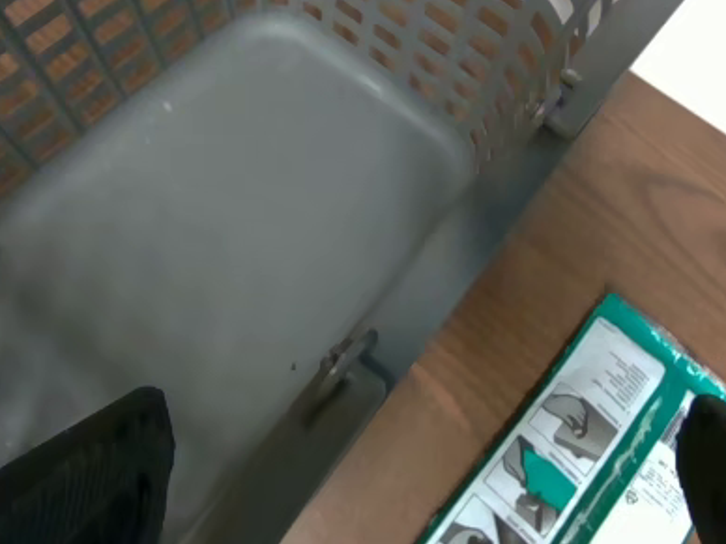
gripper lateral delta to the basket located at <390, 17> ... 1.0 inches to the left.
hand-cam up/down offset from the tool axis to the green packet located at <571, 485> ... 10.2 inches down.
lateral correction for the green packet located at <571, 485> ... Right.
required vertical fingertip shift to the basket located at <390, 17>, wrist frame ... 0.4 inches up.
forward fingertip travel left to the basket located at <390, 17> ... 13.8 inches.
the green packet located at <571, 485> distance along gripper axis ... 8.0 inches.
